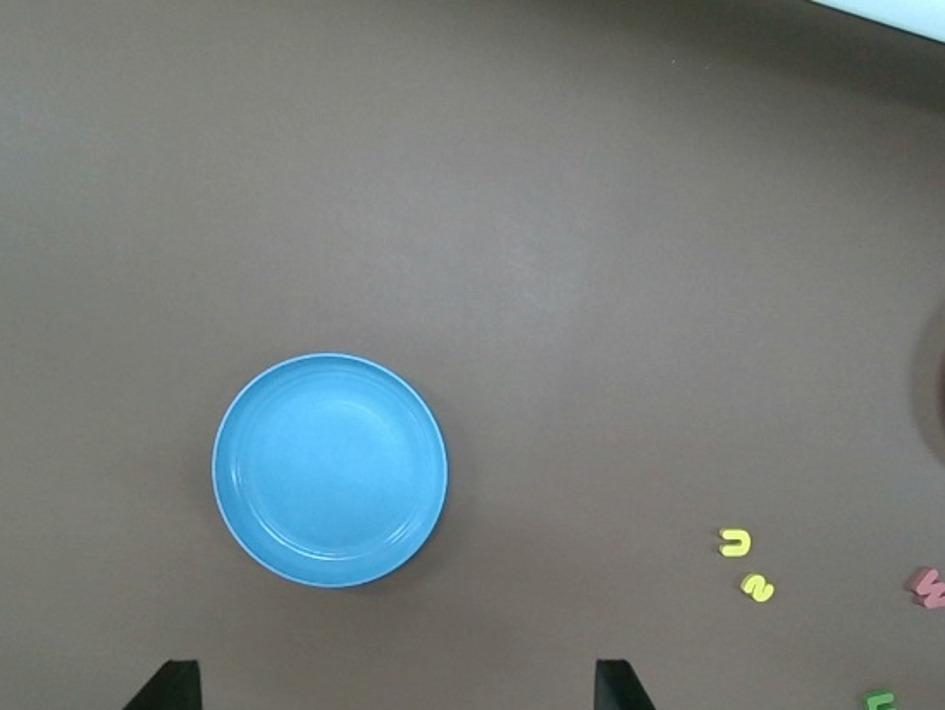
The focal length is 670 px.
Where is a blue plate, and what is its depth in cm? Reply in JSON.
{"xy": [327, 460], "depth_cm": 57.9}
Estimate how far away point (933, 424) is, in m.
0.569
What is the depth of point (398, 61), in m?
0.554
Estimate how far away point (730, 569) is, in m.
0.584
